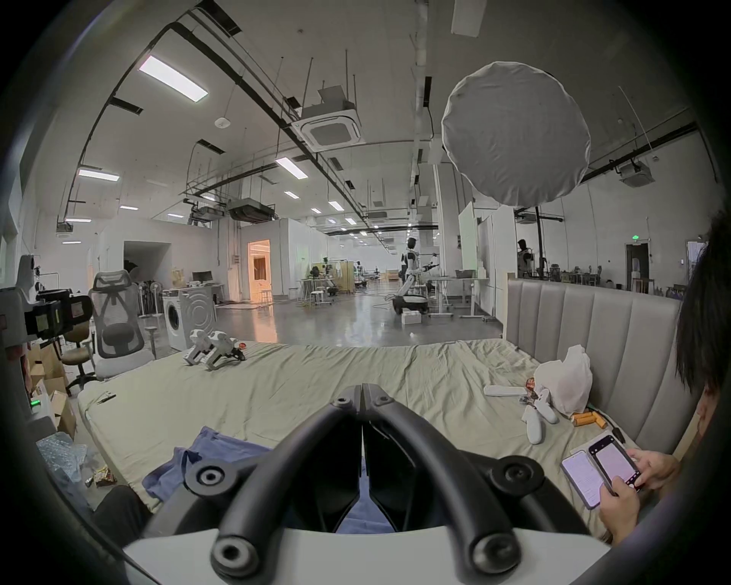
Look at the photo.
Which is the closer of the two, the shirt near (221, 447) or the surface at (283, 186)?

The shirt near (221, 447)

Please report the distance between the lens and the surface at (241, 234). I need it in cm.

745.1 cm

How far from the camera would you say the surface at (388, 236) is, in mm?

7629 mm

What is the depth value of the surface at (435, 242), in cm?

742.9 cm

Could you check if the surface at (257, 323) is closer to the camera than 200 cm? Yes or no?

No

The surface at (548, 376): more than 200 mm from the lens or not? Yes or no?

Yes

